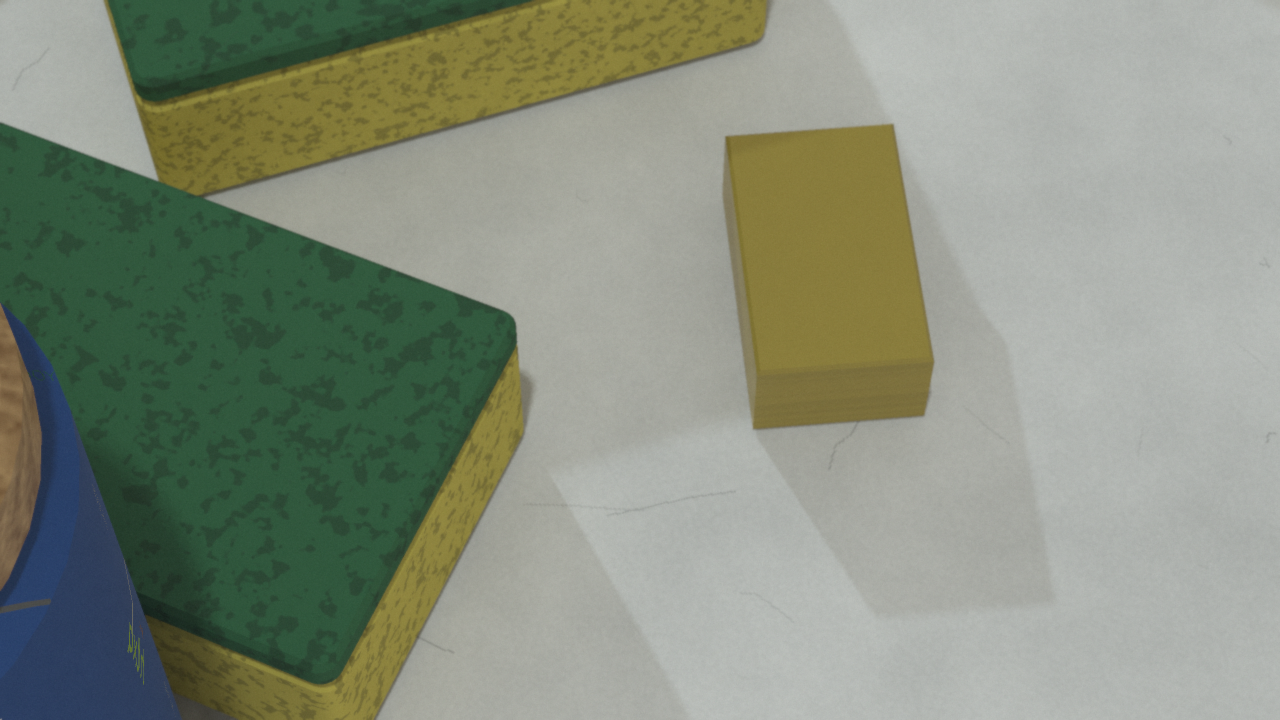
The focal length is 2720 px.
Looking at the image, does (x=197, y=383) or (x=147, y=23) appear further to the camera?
(x=147, y=23)

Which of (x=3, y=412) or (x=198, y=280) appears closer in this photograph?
(x=3, y=412)

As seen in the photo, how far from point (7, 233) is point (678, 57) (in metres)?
0.128

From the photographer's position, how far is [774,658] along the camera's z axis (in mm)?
437

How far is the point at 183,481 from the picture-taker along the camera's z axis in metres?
0.413

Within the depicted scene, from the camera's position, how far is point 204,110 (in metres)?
0.461

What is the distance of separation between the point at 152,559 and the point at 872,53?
0.171m

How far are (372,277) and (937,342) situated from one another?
10.1cm

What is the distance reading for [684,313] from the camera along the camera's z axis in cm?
47.0

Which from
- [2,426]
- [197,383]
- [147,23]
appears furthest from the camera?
[147,23]

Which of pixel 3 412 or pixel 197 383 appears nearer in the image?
pixel 3 412

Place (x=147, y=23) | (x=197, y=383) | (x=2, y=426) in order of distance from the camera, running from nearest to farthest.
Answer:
(x=2, y=426) < (x=197, y=383) < (x=147, y=23)

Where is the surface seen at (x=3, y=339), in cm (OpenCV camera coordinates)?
(-7.1, -0.2, 30.4)

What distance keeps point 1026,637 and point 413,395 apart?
0.107m

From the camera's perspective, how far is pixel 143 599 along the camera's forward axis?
403mm

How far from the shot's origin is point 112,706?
1.118ft

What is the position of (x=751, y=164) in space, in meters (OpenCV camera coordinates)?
(0.019, -0.033, 0.463)

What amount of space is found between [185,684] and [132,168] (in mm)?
106

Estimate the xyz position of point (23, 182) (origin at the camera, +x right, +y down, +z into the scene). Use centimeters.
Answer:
(-10.0, -2.9, 44.1)

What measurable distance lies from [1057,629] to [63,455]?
0.186 m

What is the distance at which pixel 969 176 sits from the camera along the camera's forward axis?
1.591 ft

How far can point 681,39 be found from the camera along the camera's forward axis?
490 mm

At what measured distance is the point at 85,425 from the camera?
16.45 inches
